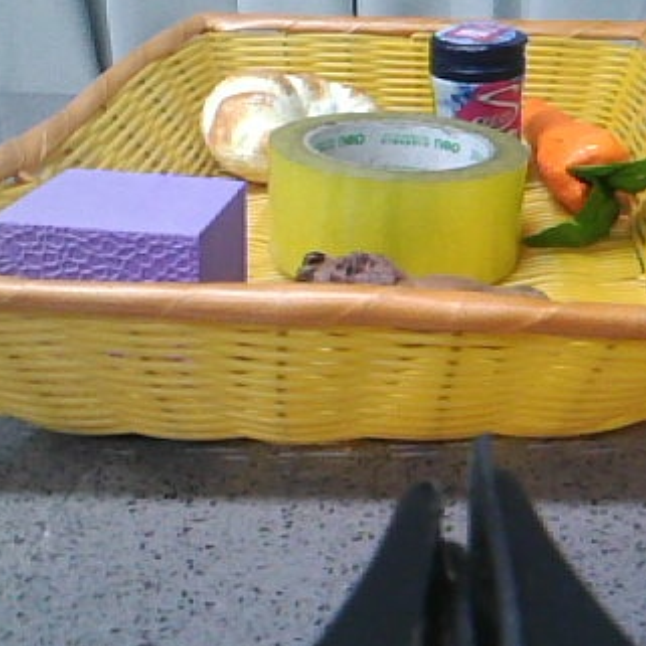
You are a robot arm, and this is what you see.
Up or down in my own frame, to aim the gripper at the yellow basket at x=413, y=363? down
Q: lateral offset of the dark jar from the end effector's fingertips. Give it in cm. right by 0.9 centimeters
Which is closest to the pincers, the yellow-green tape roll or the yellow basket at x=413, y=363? the yellow basket
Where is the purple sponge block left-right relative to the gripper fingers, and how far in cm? left by 9.8 centimeters
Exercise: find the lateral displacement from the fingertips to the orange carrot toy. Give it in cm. right by 5.9 centimeters
